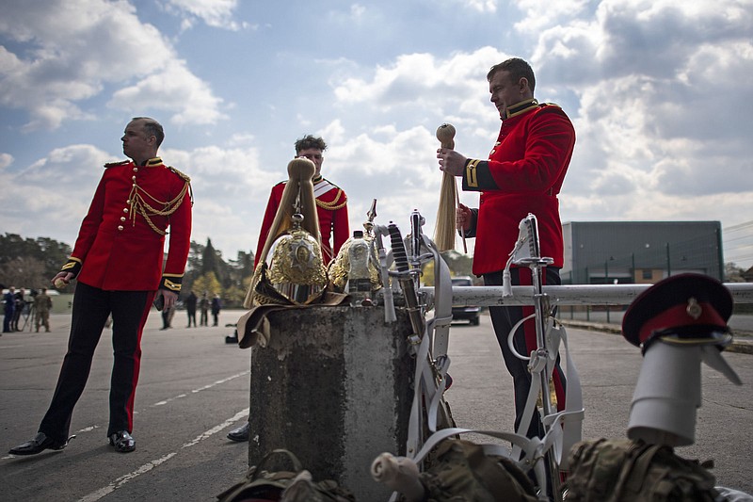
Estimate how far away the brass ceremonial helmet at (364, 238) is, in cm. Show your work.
Edges: (373, 199), (378, 289)
Actual span across the view ≈ 36.6 cm
Apparent span = √((378 - 373)² + (289 - 199)²) = 90 px
Focal length ≈ 610 px
Depth = focal length × actual span / apparent span = 610 × 36.6 / 90 = 248.1 cm
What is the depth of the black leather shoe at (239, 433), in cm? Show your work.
Edges: (226, 437), (249, 425)
Actual span across the view ≈ 17.1 cm
Apparent span = √((249 - 226)² + (437 - 425)²) = 26 px
Depth = focal length × actual span / apparent span = 610 × 17.1 / 26 = 401.2 cm
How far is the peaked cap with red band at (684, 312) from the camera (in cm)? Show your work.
Edges: (622, 323), (733, 301)
Actual span across the view ≈ 30.0 cm
Apparent span = √((733 - 622)² + (323 - 301)²) = 113 px
Depth = focal length × actual span / apparent span = 610 × 30.0 / 113 = 161.9 cm
